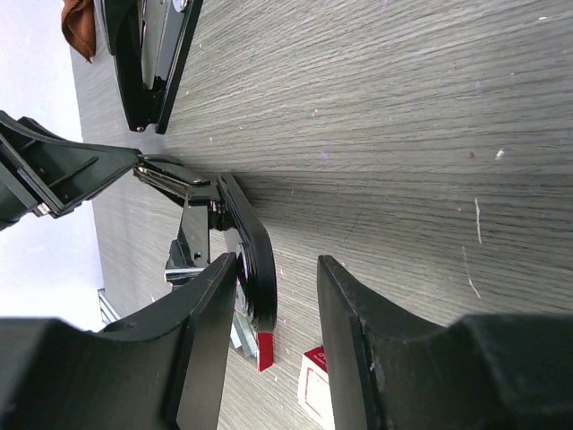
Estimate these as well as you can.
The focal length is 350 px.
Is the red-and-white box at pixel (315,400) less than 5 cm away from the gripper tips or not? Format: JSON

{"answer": false}

